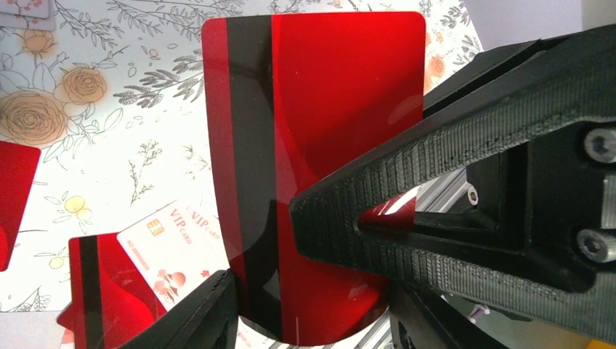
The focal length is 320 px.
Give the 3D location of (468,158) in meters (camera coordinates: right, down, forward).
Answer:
(0.033, -0.003, 0.064)

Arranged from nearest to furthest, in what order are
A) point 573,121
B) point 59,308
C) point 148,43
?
point 573,121
point 59,308
point 148,43

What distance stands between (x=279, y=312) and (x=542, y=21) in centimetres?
54.6

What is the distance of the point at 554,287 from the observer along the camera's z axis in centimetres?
6.8

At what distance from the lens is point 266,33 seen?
7.2cm

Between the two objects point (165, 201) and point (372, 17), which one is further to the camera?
point (165, 201)

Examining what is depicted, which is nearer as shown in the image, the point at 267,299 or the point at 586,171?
the point at 586,171

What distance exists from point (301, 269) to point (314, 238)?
0.016 meters

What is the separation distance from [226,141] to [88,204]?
0.211m

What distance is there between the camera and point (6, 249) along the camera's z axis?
0.688 ft

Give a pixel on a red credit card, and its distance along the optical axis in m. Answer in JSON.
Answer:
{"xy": [327, 94], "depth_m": 0.075}

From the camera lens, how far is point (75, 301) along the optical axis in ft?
0.739

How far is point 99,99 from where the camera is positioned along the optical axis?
23.7cm

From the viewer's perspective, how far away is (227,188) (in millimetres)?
84

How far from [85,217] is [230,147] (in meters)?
0.213

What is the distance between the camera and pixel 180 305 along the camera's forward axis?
7.1 cm

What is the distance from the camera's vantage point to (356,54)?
73mm

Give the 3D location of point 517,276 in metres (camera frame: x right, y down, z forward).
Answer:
(0.046, 0.023, 0.069)
